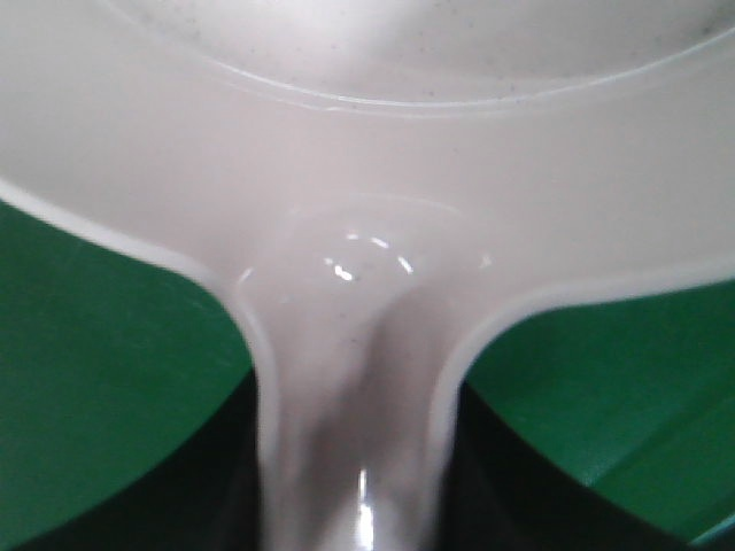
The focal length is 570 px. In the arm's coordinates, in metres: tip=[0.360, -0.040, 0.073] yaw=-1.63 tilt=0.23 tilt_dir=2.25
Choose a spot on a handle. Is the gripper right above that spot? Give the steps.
Handle: at (350, 436)
Where the gripper would land: (351, 392)
Error right in the image ≈ 0.002 m
Error up in the image ≈ 0.010 m (measured parallel to the ground, though from here the point appears below the landing spot)
Image right, in the arm's axes = (cos(yaw), sin(yaw)) = (cos(-1.63), sin(-1.63)) = (-0.059, -0.998)
Image up, in the arm's axes = (-sin(yaw), cos(yaw)) = (0.998, -0.059)
Move = error right · image right + error up · image up = 0.002 · (-0.059, -0.998) + 0.010 · (0.998, -0.059) = (0.010, -0.003) m
New position = tip + move = (0.360, -0.040) + (0.010, -0.003) = (0.370, -0.043) m
Length of the move = √(0.010² + (-0.003)²) = 0.010 m
Lined up (within 0.02 m)? 0.010 < 0.02, so yes
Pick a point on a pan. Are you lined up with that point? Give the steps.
Pan: at (368, 138)
Where the gripper would land: (351, 392)
Error right in the image ≈ -0.003 m
Error up in the image ≈ 0.044 m
Image right, in the arm's axes = (cos(yaw), sin(yaw)) = (cos(-1.63), sin(-1.63)) = (-0.059, -0.998)
Image up, in the arm's axes = (-sin(yaw), cos(yaw)) = (0.998, -0.059)
Move = error right · image right + error up · image up = -0.003 · (-0.059, -0.998) + 0.044 · (0.998, -0.059) = (0.044, 0.000) m
New position = tip + move = (0.360, -0.040) + (0.044, 0.000) = (0.404, -0.040) m
Length of the move = √(0.044² + 0.000²) = 0.044 m
Lined up (within 0.02 m)? 0.044 ≥ 0.02, so no
